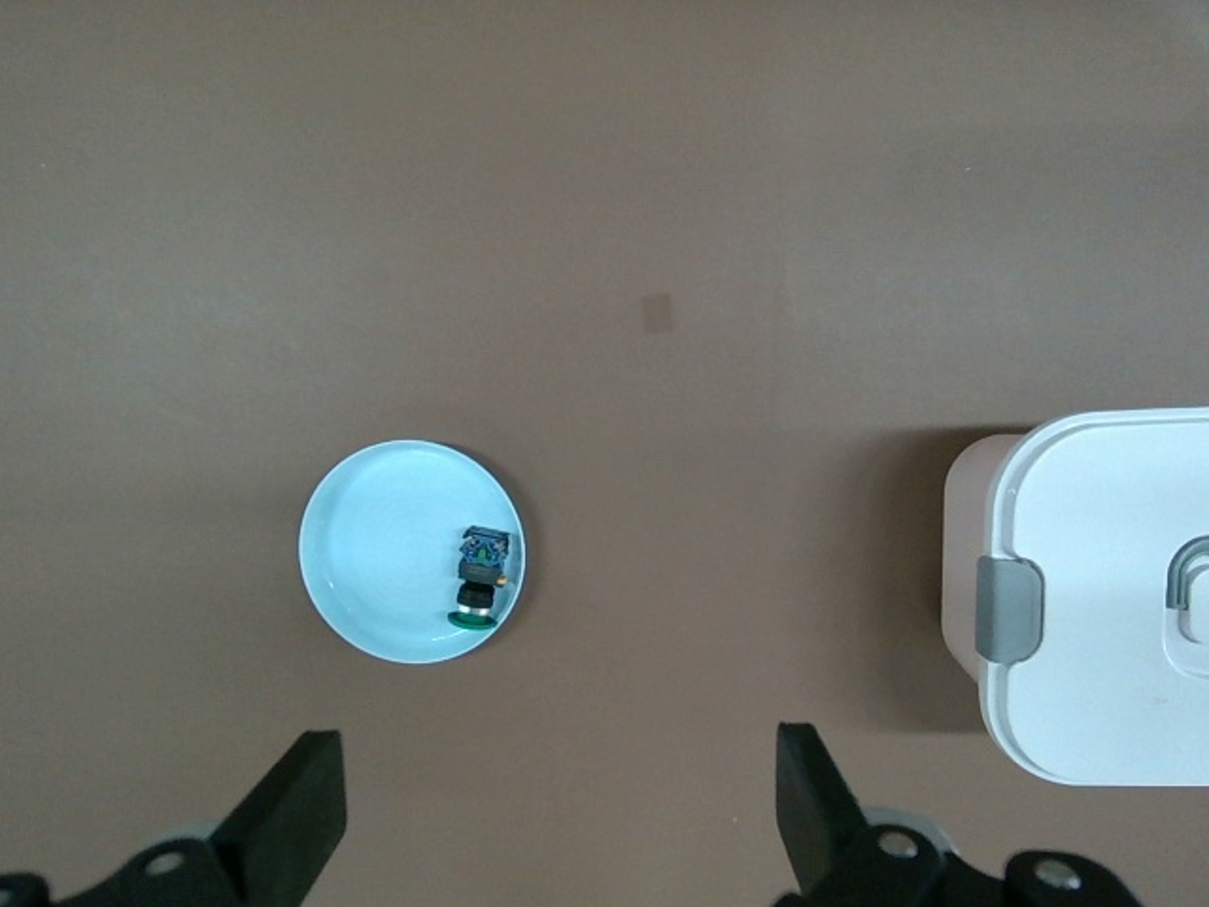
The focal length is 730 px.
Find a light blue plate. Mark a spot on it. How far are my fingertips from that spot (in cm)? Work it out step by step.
Where the fingertips would meet: at (564, 738), depth ≈ 16.4 cm
Light blue plate: at (388, 518), depth ≈ 60.4 cm
Ahead = object depth − fingertip depth = 60.4 − 16.4 = 44.0 cm
Right of the fingertips ≈ -17.3 cm
Down from the fingertips ≈ -1.5 cm
Distance = √(ahead² + right² + down²) = √(44.0² + (-17.3)² + (-1.5)²) = 47.3 cm
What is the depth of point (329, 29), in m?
0.568
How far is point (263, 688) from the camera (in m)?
0.626
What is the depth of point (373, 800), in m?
0.633
